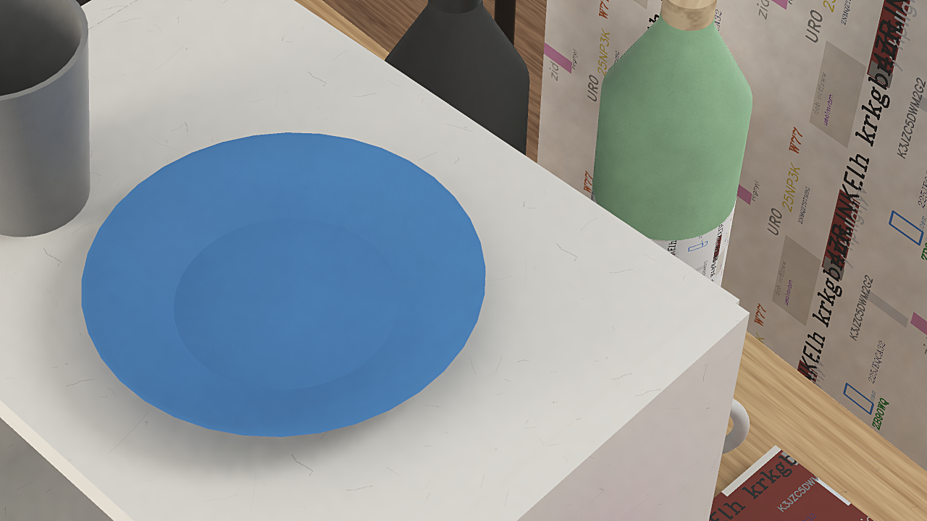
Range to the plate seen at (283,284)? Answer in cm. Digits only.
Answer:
89.6
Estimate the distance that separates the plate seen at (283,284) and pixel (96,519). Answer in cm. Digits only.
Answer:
32.6
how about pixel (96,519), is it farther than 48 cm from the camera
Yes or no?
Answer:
Yes
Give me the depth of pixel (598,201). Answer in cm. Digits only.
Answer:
114.1
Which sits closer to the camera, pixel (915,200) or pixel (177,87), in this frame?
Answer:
pixel (177,87)
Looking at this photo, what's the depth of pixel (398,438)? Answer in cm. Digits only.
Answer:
84.2
